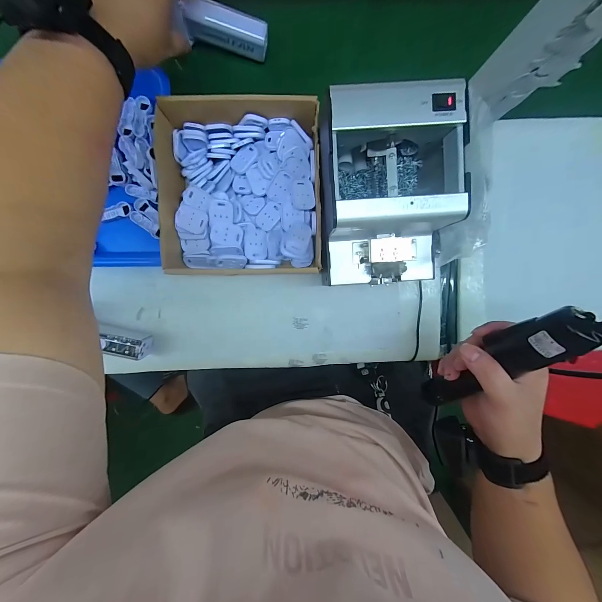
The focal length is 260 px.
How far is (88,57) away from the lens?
0.693ft

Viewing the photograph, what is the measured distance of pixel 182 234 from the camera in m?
0.342

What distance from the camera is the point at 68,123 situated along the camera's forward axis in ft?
0.649

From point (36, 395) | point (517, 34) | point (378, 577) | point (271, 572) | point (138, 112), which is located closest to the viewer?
point (36, 395)

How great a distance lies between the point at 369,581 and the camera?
7.64 inches

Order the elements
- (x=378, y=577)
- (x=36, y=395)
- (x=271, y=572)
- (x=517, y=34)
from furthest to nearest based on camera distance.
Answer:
(x=517, y=34) > (x=378, y=577) > (x=271, y=572) > (x=36, y=395)

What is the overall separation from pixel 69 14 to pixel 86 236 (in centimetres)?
16.1

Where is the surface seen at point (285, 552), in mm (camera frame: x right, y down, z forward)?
(-11, 185, 195)

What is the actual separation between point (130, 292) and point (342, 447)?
1.148ft

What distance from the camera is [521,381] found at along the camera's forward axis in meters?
0.261

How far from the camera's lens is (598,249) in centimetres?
45.4

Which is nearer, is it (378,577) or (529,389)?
(378,577)

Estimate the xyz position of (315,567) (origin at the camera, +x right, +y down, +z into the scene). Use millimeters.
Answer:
(11, 195, 194)

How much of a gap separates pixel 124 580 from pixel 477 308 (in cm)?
45.4

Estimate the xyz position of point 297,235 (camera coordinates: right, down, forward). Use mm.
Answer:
(-5, -84, 343)

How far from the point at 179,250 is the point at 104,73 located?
0.176 metres

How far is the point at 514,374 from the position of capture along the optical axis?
0.861 feet

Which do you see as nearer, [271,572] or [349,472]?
[271,572]

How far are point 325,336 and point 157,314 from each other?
9.64 inches

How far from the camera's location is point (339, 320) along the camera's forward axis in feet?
1.280

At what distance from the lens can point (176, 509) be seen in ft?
0.551

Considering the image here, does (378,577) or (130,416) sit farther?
(130,416)

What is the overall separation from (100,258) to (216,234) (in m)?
0.186
